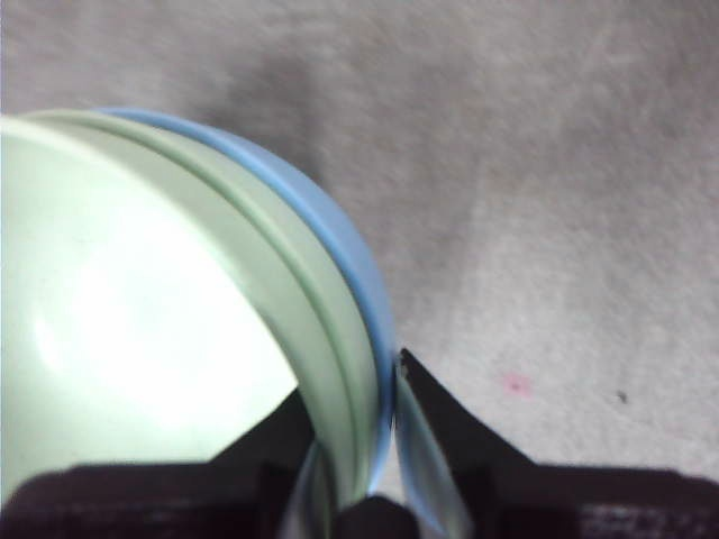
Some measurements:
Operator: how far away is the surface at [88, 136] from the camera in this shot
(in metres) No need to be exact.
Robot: 0.09 metres.
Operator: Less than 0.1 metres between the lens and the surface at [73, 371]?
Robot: Nope.
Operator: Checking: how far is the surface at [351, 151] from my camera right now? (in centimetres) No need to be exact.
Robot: 21 centimetres.
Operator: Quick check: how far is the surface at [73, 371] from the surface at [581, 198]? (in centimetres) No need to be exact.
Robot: 18 centimetres.
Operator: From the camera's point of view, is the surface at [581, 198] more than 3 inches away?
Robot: Yep.
